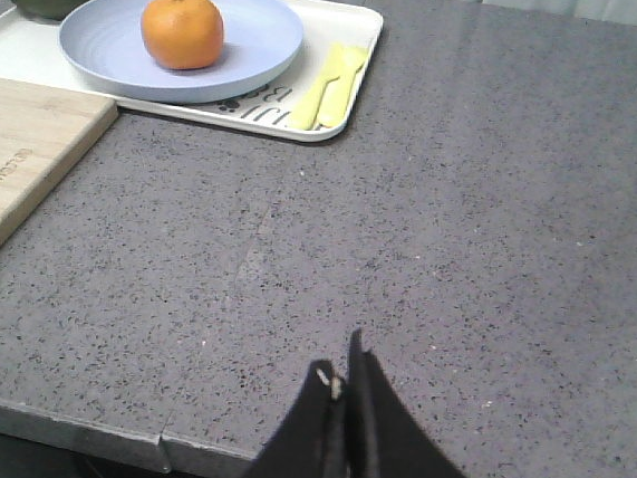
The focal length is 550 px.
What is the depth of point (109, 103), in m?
0.469
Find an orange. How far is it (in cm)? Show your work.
Location: (183, 25)
Opposite edges: (142, 31), (223, 31)
Apparent size = 223 − 142 = 81 px
Actual size ≈ 7.2 cm
Depth = focal length × actual size / apparent size = 550 × 7.2 / 81 = 48.9 cm
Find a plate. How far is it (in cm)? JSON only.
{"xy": [98, 36], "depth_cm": 56.1}
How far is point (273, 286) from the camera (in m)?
0.352
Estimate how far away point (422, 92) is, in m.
0.533
